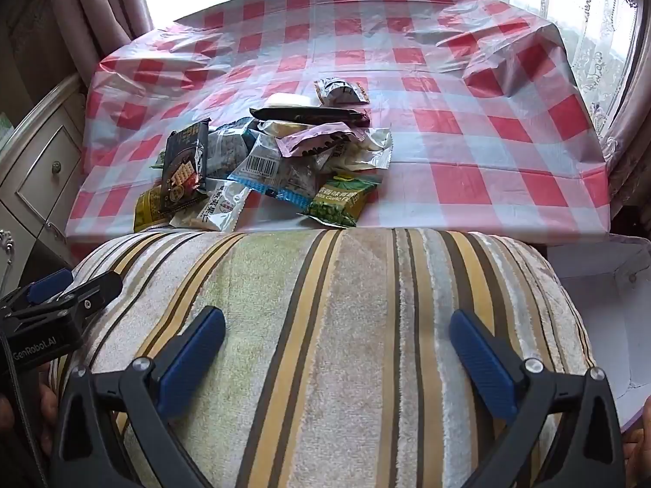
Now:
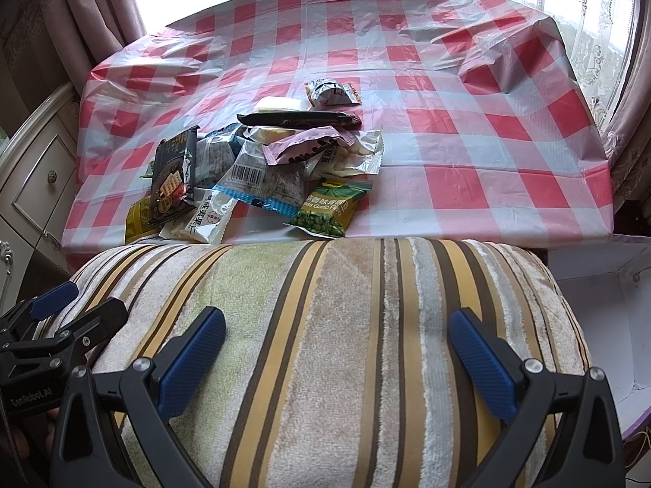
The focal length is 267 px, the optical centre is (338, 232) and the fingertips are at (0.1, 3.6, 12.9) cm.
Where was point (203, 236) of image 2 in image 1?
[215, 224]
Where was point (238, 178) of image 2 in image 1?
[252, 169]
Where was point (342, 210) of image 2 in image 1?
[354, 202]
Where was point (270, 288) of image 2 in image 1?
[289, 270]
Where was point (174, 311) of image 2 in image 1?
[191, 292]
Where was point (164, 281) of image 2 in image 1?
[179, 263]
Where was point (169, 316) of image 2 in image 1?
[187, 296]
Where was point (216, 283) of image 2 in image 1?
[235, 267]
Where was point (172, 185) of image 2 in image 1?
[184, 175]
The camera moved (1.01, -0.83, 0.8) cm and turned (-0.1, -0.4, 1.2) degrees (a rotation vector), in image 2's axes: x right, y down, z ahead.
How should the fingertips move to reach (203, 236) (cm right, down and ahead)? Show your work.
In image 1: (215, 224)
Lens distortion: too large to triangulate
Depth ≈ 21.4 cm
Right of the camera ≈ -11.9 cm
Down from the camera ≈ 0.4 cm
Offset = (right, down, depth) - fingertips = (-11.9, 0.4, 21.4) - (0.1, 3.6, 12.9) = (-12.0, -3.2, 8.5) cm
Would closing now pinch that exact spot? no
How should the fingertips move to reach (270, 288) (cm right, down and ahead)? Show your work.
In image 1: (289, 270)
Lens distortion: too large to triangulate
Depth ≈ 12.6 cm
Right of the camera ≈ -3.3 cm
Down from the camera ≈ 2.8 cm
Offset = (right, down, depth) - fingertips = (-3.3, 2.8, 12.6) - (0.1, 3.6, 12.9) = (-3.4, -0.8, -0.3) cm
Would closing now pinch that exact spot? maybe
